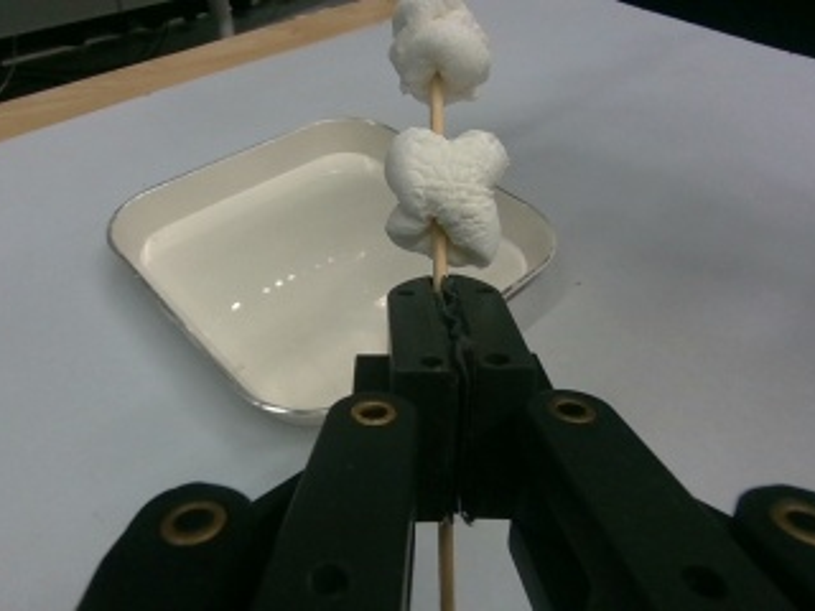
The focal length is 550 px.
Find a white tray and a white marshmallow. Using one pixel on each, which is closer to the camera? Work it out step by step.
White tray: at (253, 243), depth ≈ 25.4 cm
White marshmallow: at (441, 171), depth ≈ 12.5 cm
Compare the depths: 12.5 < 25.4
Closer: white marshmallow
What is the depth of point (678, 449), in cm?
18.7
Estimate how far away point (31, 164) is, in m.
0.30
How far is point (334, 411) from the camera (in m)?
0.07
